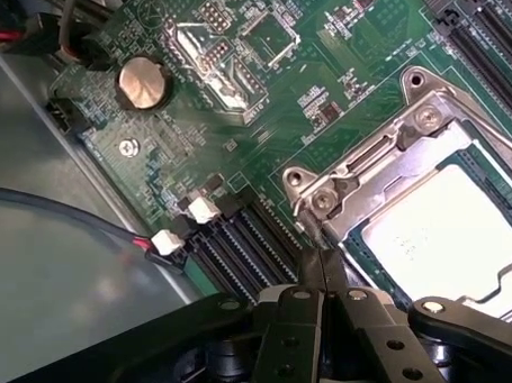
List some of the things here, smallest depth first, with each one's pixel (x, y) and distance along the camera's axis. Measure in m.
1. silver screw: [433, 307], 0.101 m
2. silver screw: [353, 294], 0.110 m
3. silver screw: [428, 119], 0.148 m
4. silver screw: [325, 200], 0.159 m
5. black RAM slot: [278, 271], 0.169 m
6. black RAM slot: [254, 260], 0.172 m
7. black RAM slot: [223, 249], 0.173 m
8. silver screw: [129, 147], 0.181 m

